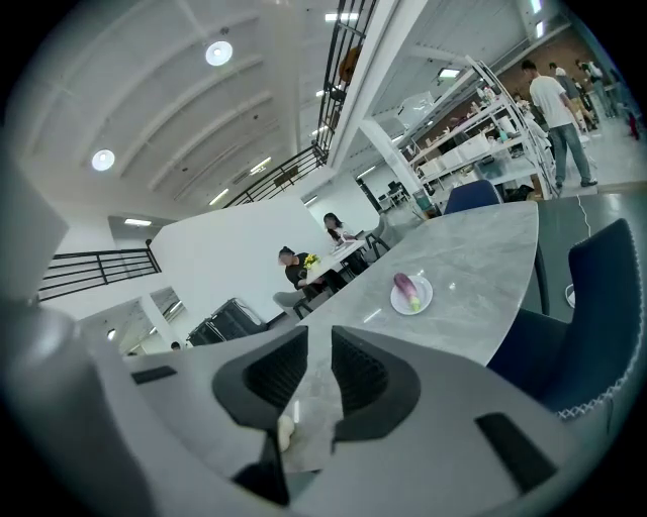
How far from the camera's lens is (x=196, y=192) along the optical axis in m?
5.867

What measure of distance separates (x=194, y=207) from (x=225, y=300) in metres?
6.428

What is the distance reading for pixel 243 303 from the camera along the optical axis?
333.4 centimetres

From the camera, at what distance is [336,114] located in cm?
321.4

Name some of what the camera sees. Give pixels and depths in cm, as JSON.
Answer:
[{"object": "eggplant", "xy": [404, 289], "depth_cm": 43.1}]

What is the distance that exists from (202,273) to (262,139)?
6244 millimetres

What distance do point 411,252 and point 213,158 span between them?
301.64 inches

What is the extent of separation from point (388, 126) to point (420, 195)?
2.887 metres

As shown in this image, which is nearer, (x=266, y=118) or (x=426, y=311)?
(x=426, y=311)

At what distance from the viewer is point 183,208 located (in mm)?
5960

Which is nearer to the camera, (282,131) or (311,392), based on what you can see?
(311,392)

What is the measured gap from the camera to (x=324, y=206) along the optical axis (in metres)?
5.928

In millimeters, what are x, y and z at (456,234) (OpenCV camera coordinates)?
(554, -86, 518)

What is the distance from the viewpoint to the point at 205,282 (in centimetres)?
323.3

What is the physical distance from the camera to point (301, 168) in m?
5.348

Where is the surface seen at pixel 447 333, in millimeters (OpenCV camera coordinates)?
(265, 168, 254)

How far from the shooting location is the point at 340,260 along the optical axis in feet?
4.988

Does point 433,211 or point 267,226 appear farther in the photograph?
point 267,226
